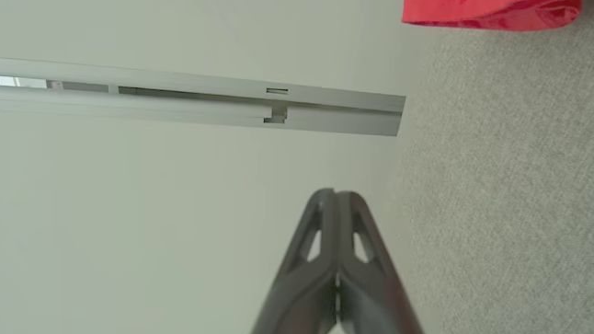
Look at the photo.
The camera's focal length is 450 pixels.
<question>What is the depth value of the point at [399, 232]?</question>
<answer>37.9 cm</answer>
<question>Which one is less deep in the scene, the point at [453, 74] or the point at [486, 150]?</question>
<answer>The point at [486, 150]</answer>
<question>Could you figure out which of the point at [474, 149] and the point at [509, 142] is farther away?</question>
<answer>The point at [474, 149]</answer>
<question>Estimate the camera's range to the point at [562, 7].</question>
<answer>16.6 cm</answer>
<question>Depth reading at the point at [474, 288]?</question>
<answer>24.8 cm</answer>
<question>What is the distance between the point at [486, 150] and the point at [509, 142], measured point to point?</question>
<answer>2.2 cm</answer>
